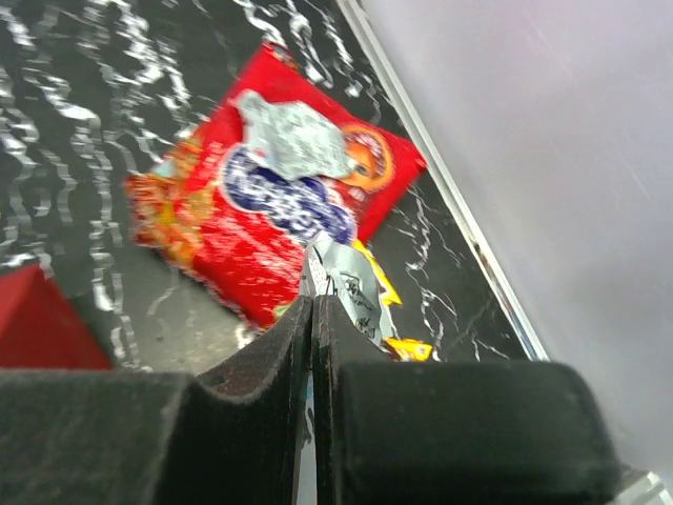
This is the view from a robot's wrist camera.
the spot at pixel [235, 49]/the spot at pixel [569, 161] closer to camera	spot at pixel [569, 161]
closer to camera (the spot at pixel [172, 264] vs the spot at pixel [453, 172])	spot at pixel [172, 264]
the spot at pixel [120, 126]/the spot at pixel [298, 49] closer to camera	spot at pixel [120, 126]
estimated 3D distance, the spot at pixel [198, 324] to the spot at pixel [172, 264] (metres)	0.059
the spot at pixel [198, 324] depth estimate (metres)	0.360
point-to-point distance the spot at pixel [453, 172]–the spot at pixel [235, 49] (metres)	0.281
